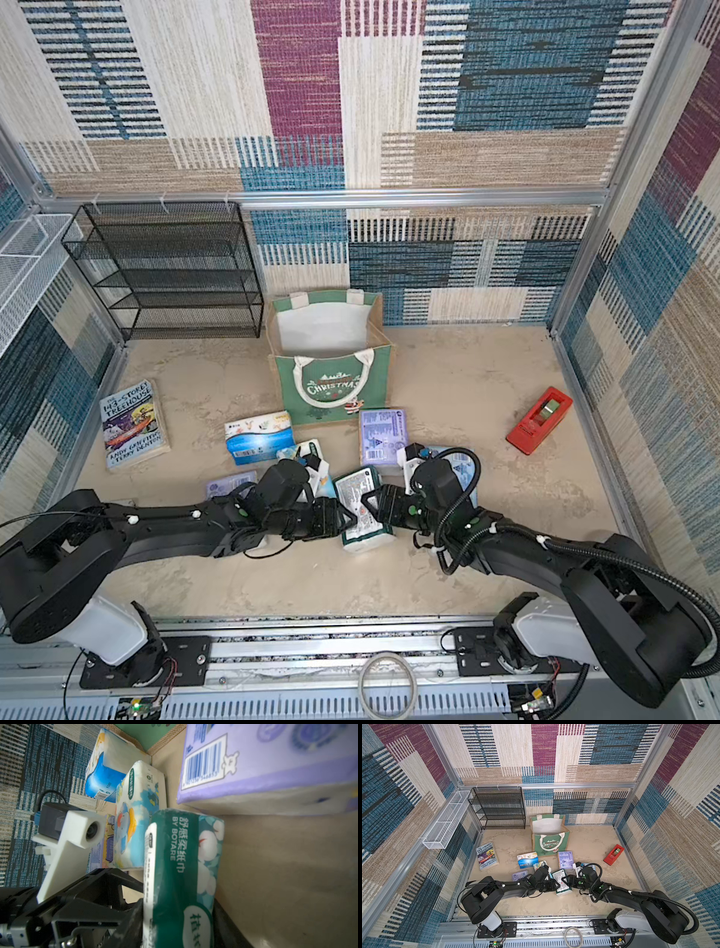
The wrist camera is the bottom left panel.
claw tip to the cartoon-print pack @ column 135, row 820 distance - 109 mm
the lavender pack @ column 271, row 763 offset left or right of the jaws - Right: 42 mm
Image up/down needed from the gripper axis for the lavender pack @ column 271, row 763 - Up
